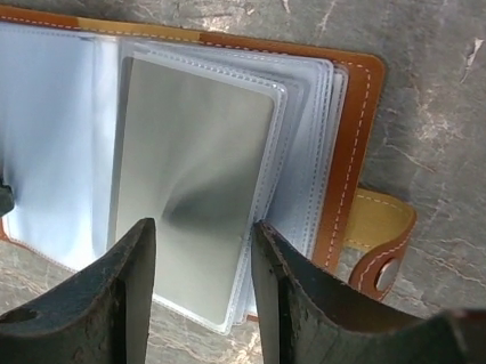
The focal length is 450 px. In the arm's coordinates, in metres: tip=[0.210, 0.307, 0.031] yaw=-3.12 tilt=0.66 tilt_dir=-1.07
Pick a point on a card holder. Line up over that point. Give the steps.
Card holder: pixel (48, 78)
Spot straight below the gripper: (207, 223)
Error right in the image ~ -0.063 m
Error up in the image ~ 0.047 m
Image right, in the arm's axes = (cos(yaw), sin(yaw)) = (cos(-3.12), sin(-3.12)) = (-1.000, -0.022)
Image up, in the arm's axes = (-sin(yaw), cos(yaw)) = (0.022, -1.000)
Move = error right * image right + error up * image up = -0.063 * (-1.000, -0.022) + 0.047 * (0.022, -1.000) = (0.064, -0.046) m
Goal = tip + move = (0.210, 0.307) + (0.064, -0.046) = (0.274, 0.261) m
Distance to move = sqrt(0.064**2 + (-0.046)**2) = 0.079 m
Already lined up (within 0.02 m)? 0.079 >= 0.02, so no
